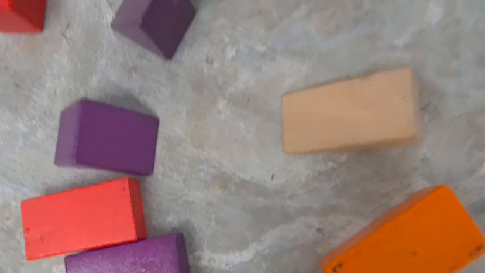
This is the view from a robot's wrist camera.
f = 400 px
To reach the red block at (11, 5), the tan block at (358, 112) would have to move horizontally in the image, toward the left.
If the orange block at (425, 239) were picked up and set down at the red block at (11, 5), it would have traveled across the image to the left.
The red block at (11, 5) is the target; the vertical direction the tan block at (358, 112) needs to travel in the image is up.
